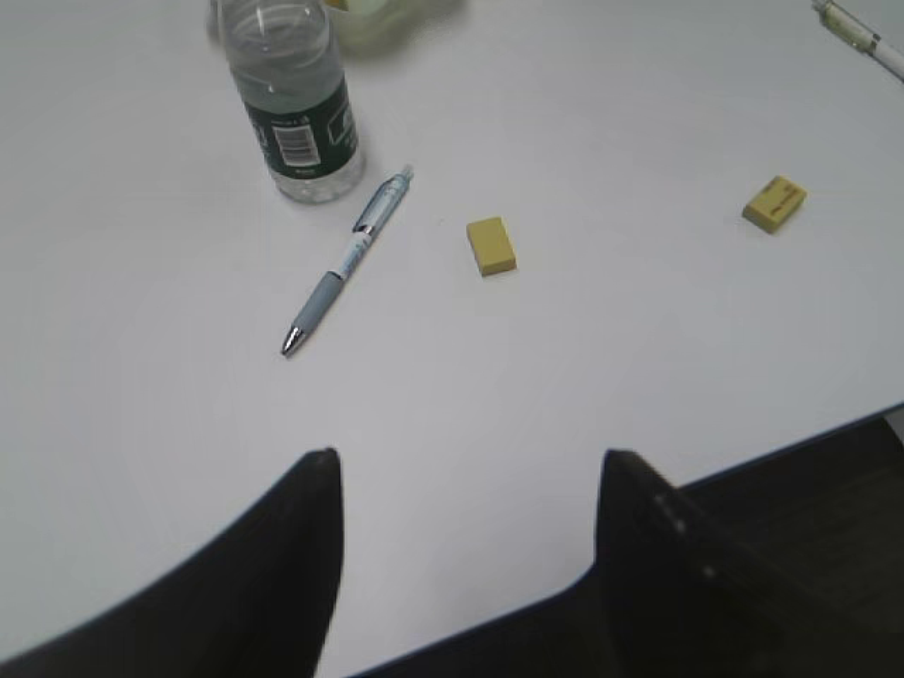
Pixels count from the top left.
Prompt: Turn the image upside down: which of the grey-blue pen at 393,189 or the bottle at 277,43 would now appear higher?
A. the bottle B. the grey-blue pen
Response: B. the grey-blue pen

Prompt: Suppose the bottle at 277,43 was the goal and the gripper had been traveling to the left as the camera sees it. Has it overshot or stopped short?
A. stopped short B. overshot
Response: A. stopped short

Prompt: Moving from the eraser at 488,236 to the bottle at 277,43, does the horizontal pixel coordinate increase?
A. no B. yes
Response: A. no

Prompt: Would a line sliding down from the top of the photo reach the bottle at 277,43 before the eraser at 488,236?
A. no B. yes
Response: B. yes

Prompt: If the gripper sweeps from the far right of the camera view to the far left, does it pass the grey-blue pen at 393,189 before or after passing its current position?
A. before B. after
Response: B. after

Prompt: Counting everything to the gripper's right as seen by the camera, is the grey-blue pen at 393,189 one of the things counted?
A. no B. yes
Response: A. no

